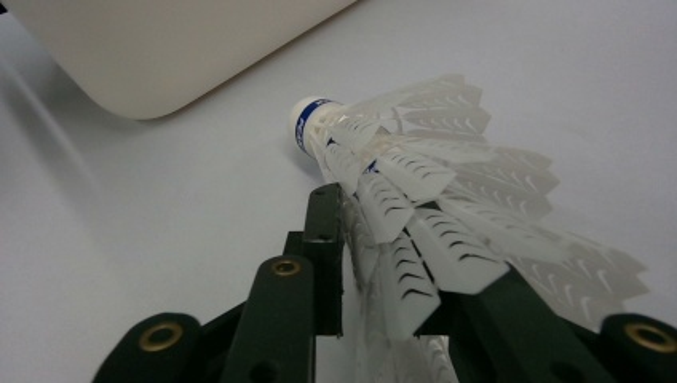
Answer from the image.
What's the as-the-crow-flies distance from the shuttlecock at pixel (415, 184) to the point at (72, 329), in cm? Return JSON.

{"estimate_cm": 13.2}

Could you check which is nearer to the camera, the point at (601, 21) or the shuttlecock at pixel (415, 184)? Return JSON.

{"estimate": "shuttlecock at pixel (415, 184)"}

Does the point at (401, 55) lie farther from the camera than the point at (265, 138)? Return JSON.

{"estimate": true}

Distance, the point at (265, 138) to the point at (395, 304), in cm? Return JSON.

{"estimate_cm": 12.6}

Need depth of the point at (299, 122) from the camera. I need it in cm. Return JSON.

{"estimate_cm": 15.1}

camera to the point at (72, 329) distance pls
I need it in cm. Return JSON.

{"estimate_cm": 12.5}

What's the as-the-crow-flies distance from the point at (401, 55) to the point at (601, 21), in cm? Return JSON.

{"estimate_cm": 11.6}

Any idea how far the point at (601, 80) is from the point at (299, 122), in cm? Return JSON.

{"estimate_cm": 14.9}

